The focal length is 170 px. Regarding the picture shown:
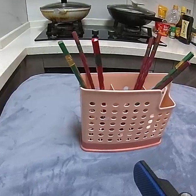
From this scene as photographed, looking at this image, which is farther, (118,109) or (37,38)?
(37,38)

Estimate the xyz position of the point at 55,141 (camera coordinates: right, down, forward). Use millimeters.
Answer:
(-90, 94, 343)

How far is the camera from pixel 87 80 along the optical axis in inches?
12.05

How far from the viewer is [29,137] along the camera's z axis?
346mm

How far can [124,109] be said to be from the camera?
0.28 meters

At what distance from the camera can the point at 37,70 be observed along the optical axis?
2.710 ft

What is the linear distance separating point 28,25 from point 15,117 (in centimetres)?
104.1

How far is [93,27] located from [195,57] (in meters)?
0.73

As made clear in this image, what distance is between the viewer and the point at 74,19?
92.5cm

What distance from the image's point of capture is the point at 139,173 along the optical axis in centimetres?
10.4

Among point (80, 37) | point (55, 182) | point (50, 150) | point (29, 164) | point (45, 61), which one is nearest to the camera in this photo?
point (55, 182)

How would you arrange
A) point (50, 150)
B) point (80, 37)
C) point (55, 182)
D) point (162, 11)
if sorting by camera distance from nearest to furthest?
1. point (55, 182)
2. point (50, 150)
3. point (80, 37)
4. point (162, 11)

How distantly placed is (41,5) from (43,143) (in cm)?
119.3

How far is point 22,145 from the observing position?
1.064 ft

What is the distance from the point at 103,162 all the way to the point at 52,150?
0.353 ft

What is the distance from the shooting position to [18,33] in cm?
95.6

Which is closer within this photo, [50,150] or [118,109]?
[118,109]

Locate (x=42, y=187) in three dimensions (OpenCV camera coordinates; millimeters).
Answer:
(-91, 155, 249)

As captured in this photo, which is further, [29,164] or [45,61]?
[45,61]

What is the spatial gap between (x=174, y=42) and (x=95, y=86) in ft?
3.38

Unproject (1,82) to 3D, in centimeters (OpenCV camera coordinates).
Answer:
(-32.0, -5.9, 49.0)

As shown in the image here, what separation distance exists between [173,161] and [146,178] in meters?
0.27

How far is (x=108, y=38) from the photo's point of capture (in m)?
0.90
